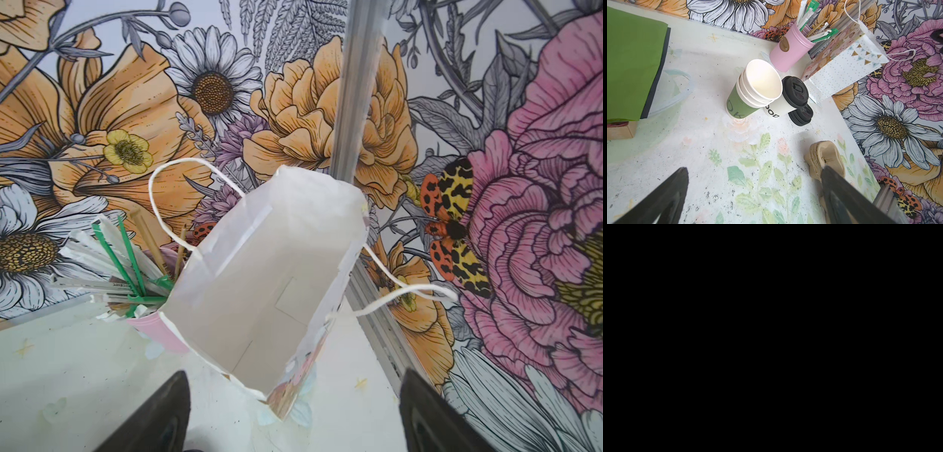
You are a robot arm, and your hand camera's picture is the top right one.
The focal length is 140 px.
[request] How far is the fingertip position from the coffee seen at [789, 100]?
[reply] 26.2 centimetres
